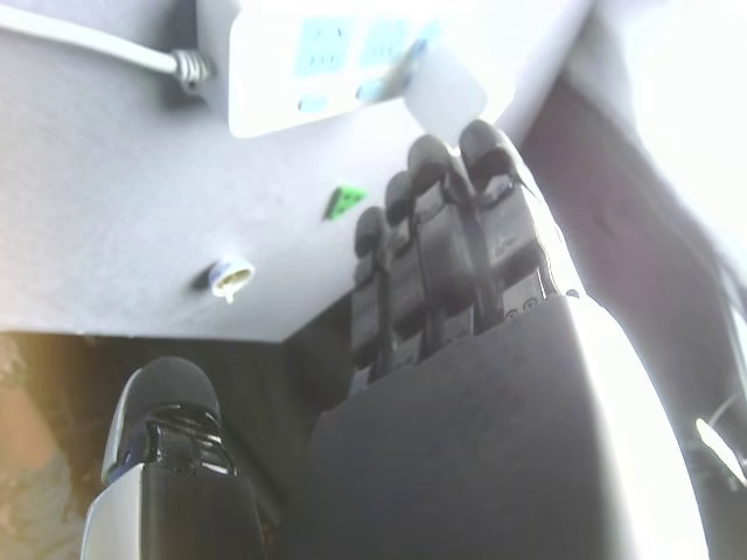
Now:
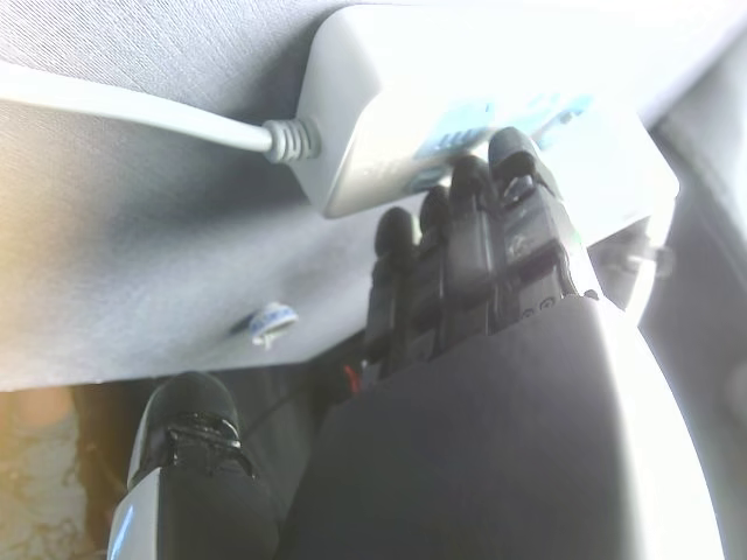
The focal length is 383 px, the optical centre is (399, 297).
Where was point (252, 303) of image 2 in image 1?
[207, 253]
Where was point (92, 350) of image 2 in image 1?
[69, 291]
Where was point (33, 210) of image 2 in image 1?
[13, 132]
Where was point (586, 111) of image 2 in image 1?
[439, 39]
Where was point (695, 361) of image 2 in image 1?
[626, 283]
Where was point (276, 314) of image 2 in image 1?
[231, 264]
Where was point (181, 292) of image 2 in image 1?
[138, 231]
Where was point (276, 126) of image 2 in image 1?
[179, 53]
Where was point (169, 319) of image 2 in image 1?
[133, 262]
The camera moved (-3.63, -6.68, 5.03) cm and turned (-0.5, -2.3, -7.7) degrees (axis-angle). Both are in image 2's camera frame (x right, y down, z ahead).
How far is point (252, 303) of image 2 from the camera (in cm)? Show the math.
Same point in image 1: (207, 253)
Lens distortion: small
With the camera's turn undone = (207, 253) rotated by (0.5, 2.3, 7.7) degrees = (233, 227)
Disparity in y = 227 - 303 = -76 px
Pixels from centre = 227 - 297 = -70 px
Depth = (focal length * move down - pixels from centre * move ahead) / disparity = (383 * (-6.68) - (-70) * 5.03) / (-76) = (-2558.44 - (-352.1)) / (-76) = -2206.34 / (-76) = 29.0 cm
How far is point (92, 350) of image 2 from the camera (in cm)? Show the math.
Same point in image 1: (69, 291)
Lens distortion: small
With the camera's turn undone = (69, 291) rotated by (0.5, 2.3, 7.7) degrees = (98, 246)
Disparity in y = 246 - 350 = -104 px
Pixels from centre = 246 - 297 = -51 px
Depth = (focal length * move down - pixels from centre * move ahead) / disparity = (383 * (-6.68) - (-51) * 5.03) / (-104) = (-2558.44 - (-256.53)) / (-104) = -2301.91 / (-104) = 22.1 cm
